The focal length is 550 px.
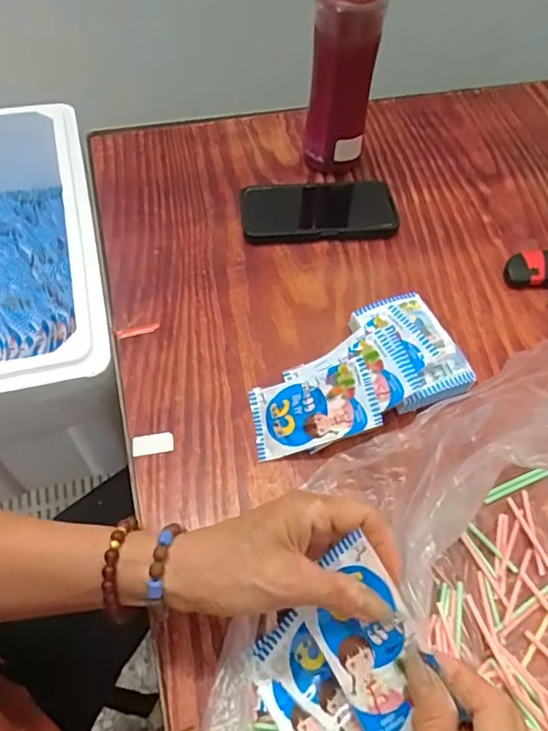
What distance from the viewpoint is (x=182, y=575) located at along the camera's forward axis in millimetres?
301

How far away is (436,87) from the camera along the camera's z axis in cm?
75.1

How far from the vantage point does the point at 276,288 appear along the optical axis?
1.813 ft

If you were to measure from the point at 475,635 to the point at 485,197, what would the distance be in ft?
1.571

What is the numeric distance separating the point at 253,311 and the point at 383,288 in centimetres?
13.4

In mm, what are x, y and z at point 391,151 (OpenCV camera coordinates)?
(145, -265, 680)

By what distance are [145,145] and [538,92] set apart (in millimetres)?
546

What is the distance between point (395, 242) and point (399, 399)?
21.6 centimetres

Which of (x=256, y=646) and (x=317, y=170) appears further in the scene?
(x=317, y=170)

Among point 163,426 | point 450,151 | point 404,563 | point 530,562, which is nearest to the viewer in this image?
point 404,563

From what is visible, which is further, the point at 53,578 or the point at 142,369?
the point at 142,369

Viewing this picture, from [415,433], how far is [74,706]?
0.398 meters

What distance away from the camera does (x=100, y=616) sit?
560 millimetres

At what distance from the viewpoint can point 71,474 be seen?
61.4 centimetres

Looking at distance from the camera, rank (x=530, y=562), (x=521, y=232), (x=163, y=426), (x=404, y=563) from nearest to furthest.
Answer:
1. (x=404, y=563)
2. (x=530, y=562)
3. (x=163, y=426)
4. (x=521, y=232)

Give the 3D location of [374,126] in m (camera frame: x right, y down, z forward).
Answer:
(0.129, -0.306, 0.705)

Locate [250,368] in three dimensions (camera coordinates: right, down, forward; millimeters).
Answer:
(-21, 3, 501)

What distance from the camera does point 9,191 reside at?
763 mm

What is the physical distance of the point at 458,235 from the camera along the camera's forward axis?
600 millimetres

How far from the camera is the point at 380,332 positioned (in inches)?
18.65

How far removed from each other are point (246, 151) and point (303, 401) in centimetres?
37.7

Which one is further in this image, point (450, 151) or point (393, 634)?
point (450, 151)

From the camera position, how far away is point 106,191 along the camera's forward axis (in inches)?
25.53
